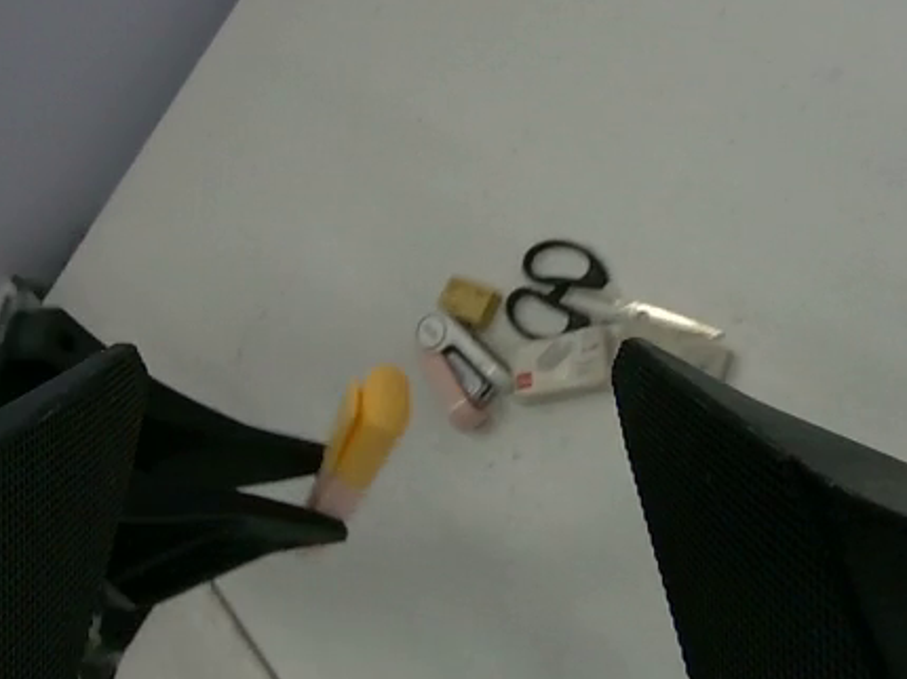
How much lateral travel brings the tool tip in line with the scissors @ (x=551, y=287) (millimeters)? right: 92 mm
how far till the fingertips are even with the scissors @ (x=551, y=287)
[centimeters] 19.2 cm
